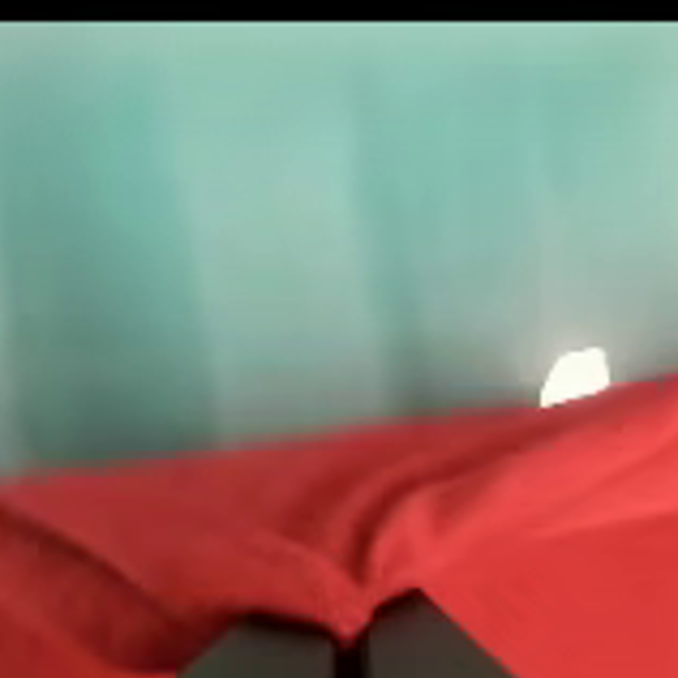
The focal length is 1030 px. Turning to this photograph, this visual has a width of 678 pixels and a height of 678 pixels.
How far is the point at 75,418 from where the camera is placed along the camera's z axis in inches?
11.14

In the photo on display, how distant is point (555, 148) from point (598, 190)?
2.0cm

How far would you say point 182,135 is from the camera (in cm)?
30.1

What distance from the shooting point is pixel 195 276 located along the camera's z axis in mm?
297

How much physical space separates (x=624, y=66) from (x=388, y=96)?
0.081m

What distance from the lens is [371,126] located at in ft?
1.034

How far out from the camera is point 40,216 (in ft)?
0.940

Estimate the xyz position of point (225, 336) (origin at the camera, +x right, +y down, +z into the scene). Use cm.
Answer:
(-3.3, -0.1, 29.7)

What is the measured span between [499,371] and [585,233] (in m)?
0.053

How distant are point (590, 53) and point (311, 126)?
0.096 metres

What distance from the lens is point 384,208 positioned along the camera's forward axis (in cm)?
31.3

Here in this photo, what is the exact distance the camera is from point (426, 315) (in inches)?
12.31

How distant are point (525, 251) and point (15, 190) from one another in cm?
15.2

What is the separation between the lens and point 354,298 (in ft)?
1.009

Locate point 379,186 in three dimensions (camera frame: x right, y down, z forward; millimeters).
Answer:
(12, -46, 314)

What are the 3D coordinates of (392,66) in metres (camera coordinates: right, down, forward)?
(0.016, -0.083, 0.318)

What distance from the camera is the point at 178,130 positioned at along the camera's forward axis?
0.987ft

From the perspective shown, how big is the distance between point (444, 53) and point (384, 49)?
19mm
